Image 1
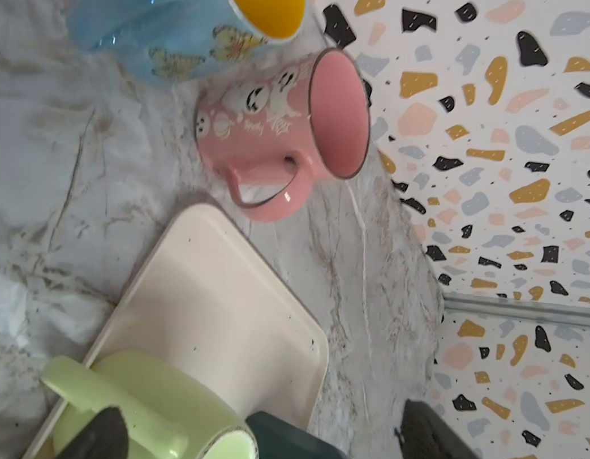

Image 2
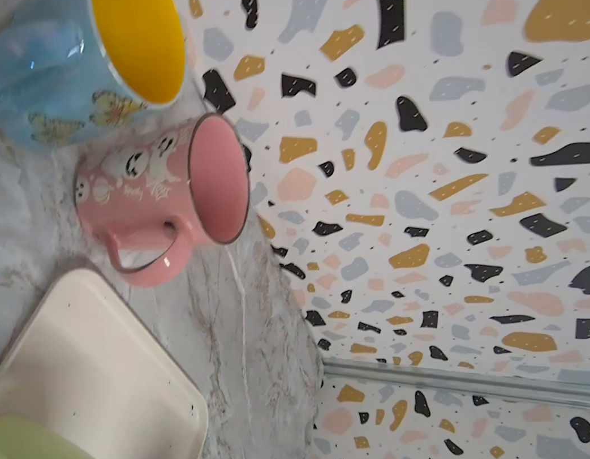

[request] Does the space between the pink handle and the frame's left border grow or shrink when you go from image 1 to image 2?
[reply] shrink
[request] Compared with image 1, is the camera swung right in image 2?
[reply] yes
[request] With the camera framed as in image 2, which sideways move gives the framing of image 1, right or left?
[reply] left
